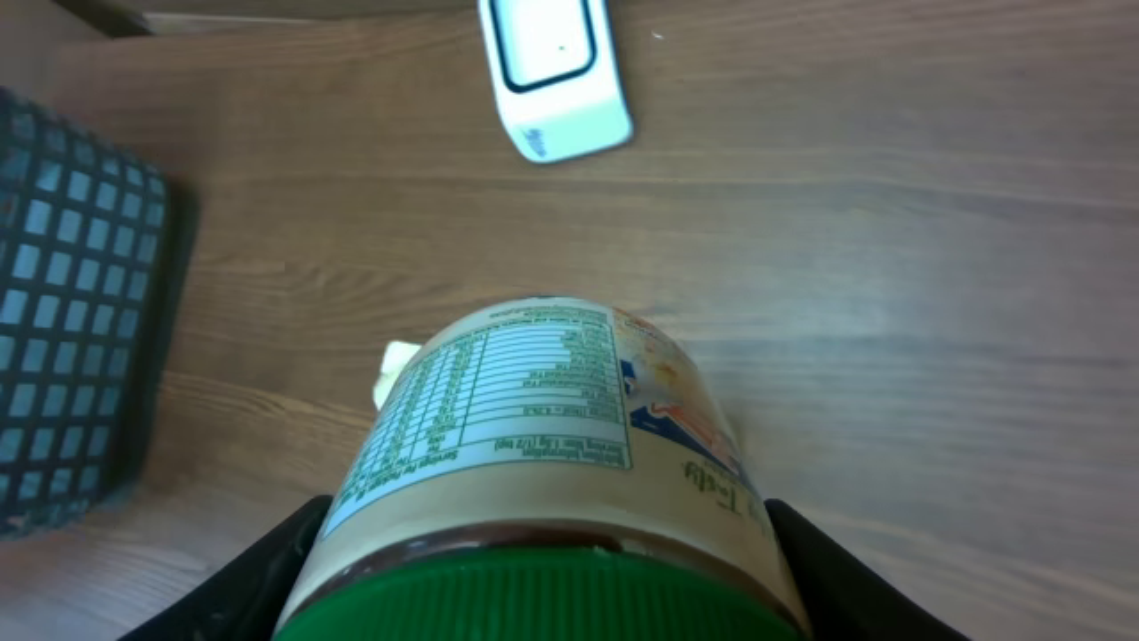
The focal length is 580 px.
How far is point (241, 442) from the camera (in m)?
0.534
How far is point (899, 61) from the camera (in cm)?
39.6
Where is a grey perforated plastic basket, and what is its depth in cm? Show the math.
Location: (96, 225)
Edge pixels: (96, 137), (96, 504)
Apparent size = 504 − 137 = 367 px
Actual size ≈ 33.7 cm
Depth = focal length × actual size / apparent size = 580 × 33.7 / 367 = 53.3 cm
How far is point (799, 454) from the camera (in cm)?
37.5
